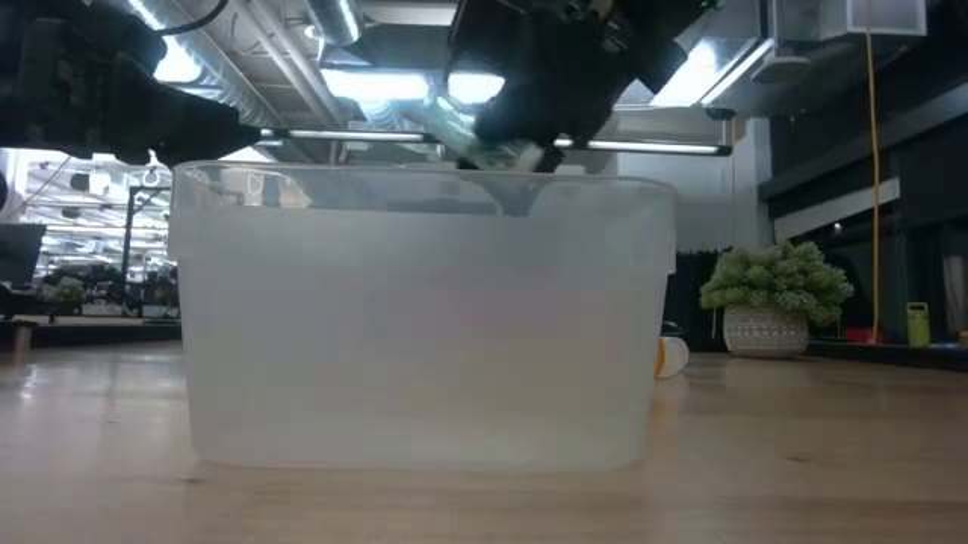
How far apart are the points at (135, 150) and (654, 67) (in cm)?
41.3
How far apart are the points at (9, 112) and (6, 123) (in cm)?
0.9
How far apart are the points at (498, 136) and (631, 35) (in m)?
0.144
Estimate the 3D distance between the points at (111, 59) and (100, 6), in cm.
3.9
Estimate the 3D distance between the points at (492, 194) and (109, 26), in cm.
31.3
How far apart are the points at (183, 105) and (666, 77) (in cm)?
35.4
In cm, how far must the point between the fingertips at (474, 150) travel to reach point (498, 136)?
1.5
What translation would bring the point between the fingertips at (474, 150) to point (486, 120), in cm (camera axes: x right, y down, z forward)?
0.6, -1.2, -0.9
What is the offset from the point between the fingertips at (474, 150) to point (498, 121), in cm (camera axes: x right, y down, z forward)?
1.2, -1.1, -0.8
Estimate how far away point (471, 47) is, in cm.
31.2
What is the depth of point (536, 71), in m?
0.252
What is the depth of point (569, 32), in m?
0.246
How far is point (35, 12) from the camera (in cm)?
37.7
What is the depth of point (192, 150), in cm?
41.2
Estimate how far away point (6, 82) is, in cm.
36.1
